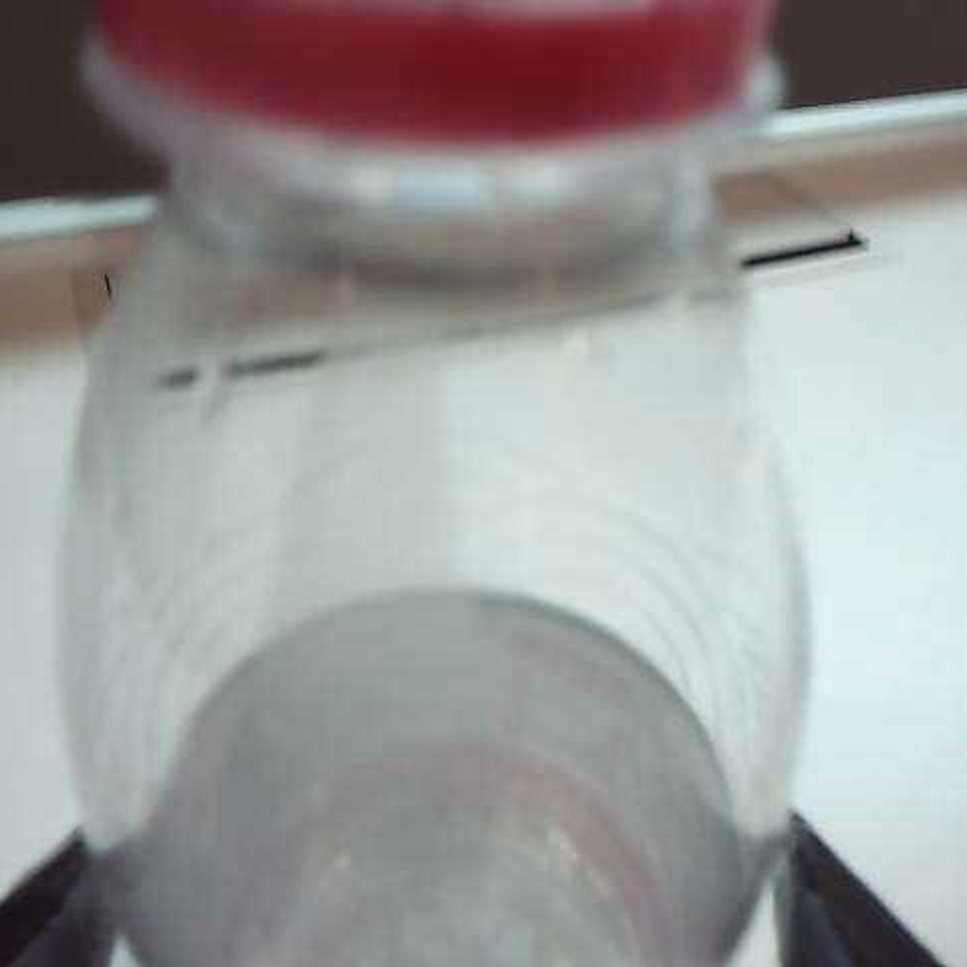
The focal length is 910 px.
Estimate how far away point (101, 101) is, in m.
0.410
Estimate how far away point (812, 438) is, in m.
0.366
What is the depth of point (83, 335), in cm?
38.7
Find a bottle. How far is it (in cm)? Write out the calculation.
Position in the image: (361, 413)
Edges: (73, 483), (782, 483)
Span in the image = 782 − 73 = 709 px
Physical span ≈ 25.3 cm
Distance = focal length × physical span ÷ span in the image = 910 × 25.3 ÷ 709 = 32.5 cm
